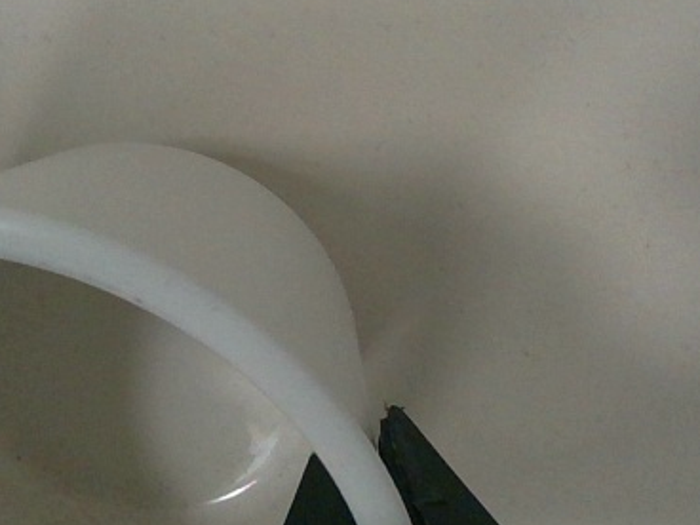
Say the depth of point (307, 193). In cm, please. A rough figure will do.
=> Approx. 16 centimeters
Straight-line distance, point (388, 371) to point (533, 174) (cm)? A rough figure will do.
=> Approx. 5 centimeters
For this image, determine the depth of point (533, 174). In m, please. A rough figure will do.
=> Approx. 0.17 meters
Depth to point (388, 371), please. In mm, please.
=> Approx. 171 millimeters
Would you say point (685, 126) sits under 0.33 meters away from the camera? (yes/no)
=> Yes
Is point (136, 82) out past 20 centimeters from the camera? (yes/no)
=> No
